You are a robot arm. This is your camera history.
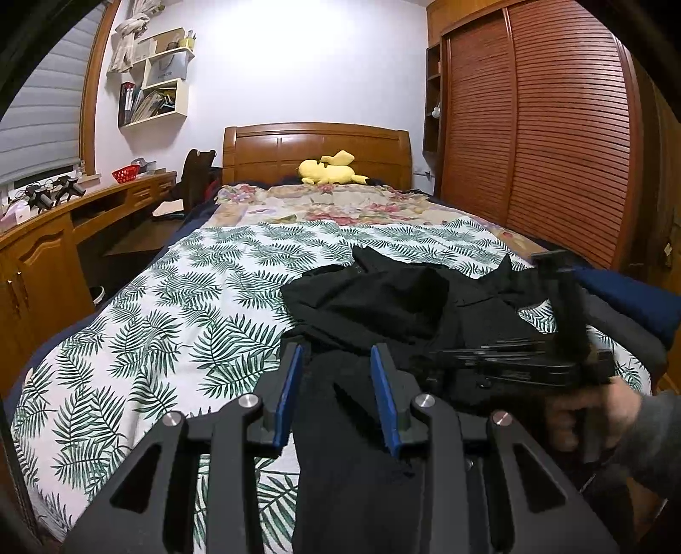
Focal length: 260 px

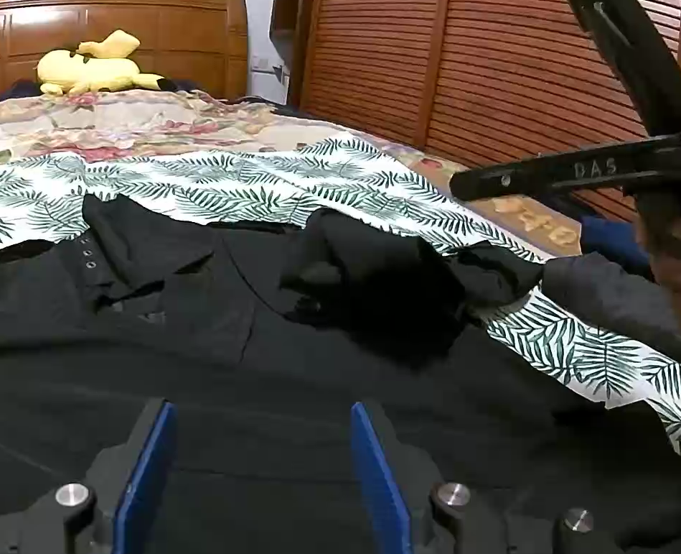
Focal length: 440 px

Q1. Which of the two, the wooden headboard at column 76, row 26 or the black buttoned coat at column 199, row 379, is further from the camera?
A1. The wooden headboard.

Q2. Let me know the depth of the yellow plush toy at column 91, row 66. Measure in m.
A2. 1.2 m.

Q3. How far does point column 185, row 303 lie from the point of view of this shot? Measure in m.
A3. 0.3 m.

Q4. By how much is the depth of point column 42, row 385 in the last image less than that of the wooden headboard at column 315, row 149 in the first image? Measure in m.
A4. 1.5 m.

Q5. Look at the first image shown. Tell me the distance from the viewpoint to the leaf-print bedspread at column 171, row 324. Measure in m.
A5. 0.4 m.

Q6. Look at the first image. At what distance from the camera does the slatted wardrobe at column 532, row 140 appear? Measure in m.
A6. 0.8 m.

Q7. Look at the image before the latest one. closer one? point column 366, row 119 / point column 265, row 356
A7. Point column 265, row 356.

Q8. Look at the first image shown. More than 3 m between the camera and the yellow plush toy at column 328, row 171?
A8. No.

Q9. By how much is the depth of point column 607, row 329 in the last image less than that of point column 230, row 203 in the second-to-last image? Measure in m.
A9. 0.9 m.

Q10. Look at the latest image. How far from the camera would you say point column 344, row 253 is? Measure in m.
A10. 0.3 m.

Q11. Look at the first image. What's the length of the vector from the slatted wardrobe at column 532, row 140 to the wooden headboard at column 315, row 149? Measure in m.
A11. 1.4 m.

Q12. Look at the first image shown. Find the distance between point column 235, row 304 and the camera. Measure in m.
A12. 0.4 m.

